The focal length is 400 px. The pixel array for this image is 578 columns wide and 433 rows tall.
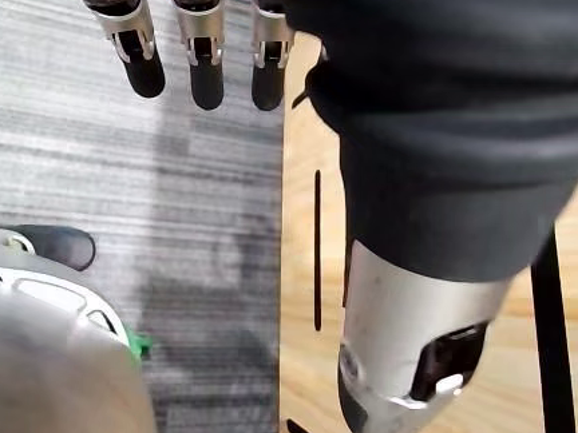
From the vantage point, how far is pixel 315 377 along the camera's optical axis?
1.796 feet

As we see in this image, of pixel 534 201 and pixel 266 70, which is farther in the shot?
pixel 266 70

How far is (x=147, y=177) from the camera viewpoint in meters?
0.608

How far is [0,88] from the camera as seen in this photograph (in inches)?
21.12

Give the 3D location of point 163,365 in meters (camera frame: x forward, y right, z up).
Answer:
(0.585, -0.184, -0.218)

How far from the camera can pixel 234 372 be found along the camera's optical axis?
2.064ft

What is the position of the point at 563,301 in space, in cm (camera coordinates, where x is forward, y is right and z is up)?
(28.5, 17.7, -5.5)

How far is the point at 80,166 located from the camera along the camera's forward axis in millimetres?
569

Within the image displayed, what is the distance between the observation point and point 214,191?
2.134ft

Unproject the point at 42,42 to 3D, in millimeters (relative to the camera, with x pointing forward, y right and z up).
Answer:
(568, -371, 263)

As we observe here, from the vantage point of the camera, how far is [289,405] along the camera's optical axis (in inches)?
23.55

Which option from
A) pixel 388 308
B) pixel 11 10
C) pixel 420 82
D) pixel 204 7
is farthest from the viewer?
pixel 11 10

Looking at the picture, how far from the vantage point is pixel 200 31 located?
153 mm

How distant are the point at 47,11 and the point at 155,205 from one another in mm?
340

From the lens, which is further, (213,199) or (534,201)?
(213,199)

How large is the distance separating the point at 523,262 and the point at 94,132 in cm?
62.0

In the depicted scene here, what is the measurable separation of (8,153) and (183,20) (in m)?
0.521

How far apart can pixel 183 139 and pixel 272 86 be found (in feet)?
1.613

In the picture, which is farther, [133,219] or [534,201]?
[133,219]

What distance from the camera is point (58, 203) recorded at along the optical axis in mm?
549

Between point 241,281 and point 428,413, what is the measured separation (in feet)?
1.846

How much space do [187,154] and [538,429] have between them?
21.13 inches

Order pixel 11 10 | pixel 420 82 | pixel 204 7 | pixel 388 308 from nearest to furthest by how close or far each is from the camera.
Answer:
pixel 420 82 < pixel 388 308 < pixel 204 7 < pixel 11 10
